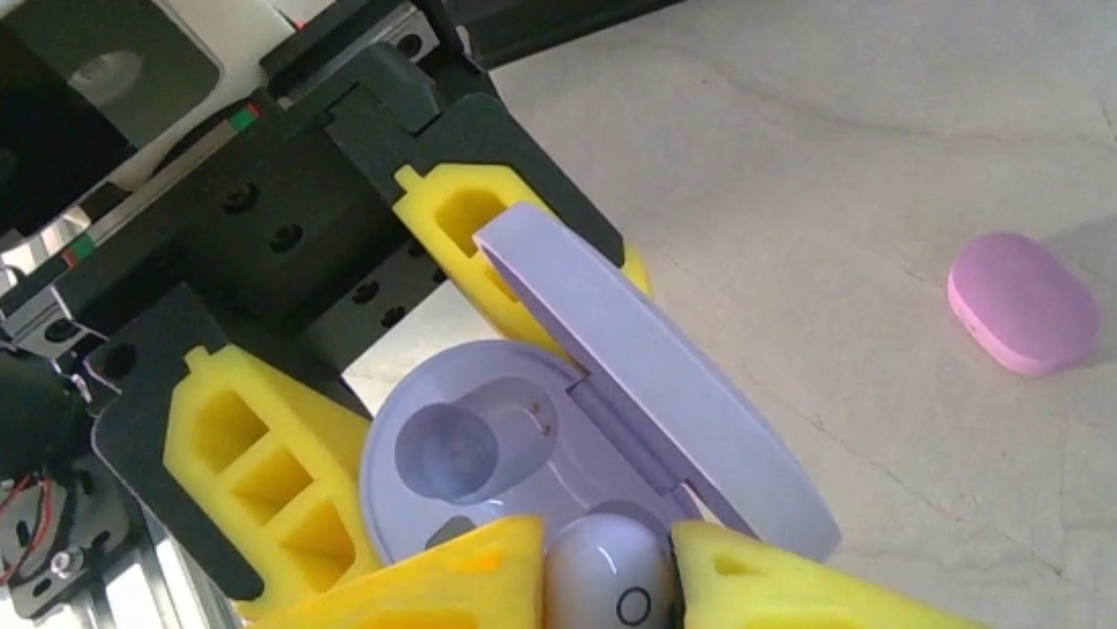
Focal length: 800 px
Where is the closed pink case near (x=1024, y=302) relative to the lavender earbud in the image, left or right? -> Right.
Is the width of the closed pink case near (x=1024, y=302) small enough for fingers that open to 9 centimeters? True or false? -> True.
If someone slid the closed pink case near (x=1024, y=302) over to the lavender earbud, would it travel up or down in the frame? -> Down.
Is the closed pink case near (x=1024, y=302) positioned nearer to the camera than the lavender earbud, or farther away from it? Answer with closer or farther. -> Farther.
